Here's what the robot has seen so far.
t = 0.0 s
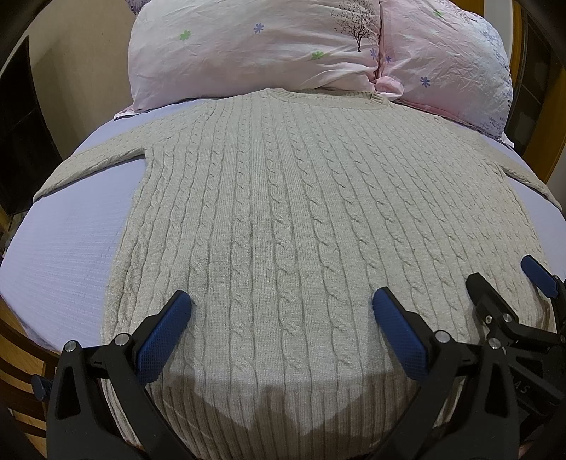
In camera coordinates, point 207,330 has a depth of ninety-nine millimetres.
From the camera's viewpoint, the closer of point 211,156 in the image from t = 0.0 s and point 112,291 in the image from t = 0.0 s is point 112,291 in the image from t = 0.0 s.
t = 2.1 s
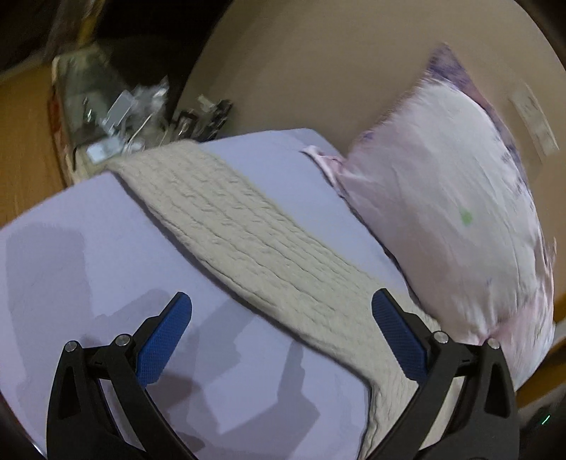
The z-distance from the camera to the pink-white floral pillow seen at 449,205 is two hundred fifty millimetres.
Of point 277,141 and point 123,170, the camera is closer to point 123,170.
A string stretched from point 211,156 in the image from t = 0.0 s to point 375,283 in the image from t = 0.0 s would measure one hundred seventy-six millimetres.
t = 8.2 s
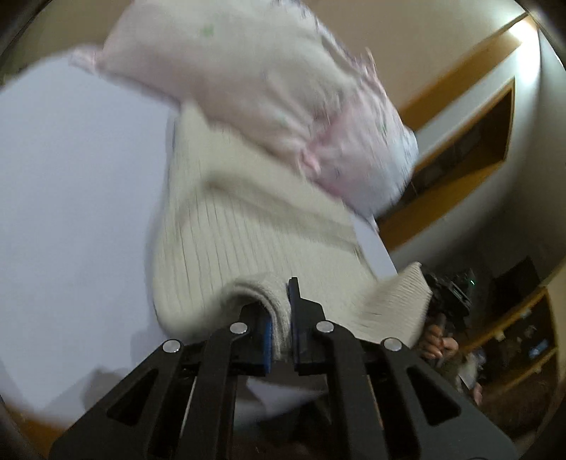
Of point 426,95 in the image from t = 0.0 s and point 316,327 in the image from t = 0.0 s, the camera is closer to point 316,327 in the image from t = 0.0 s.
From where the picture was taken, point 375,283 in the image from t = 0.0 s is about one hundred thirteen millimetres away.
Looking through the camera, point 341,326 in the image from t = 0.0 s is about one hundred millimetres away.
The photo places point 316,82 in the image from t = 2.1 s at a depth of four hundred twenty-six millimetres.
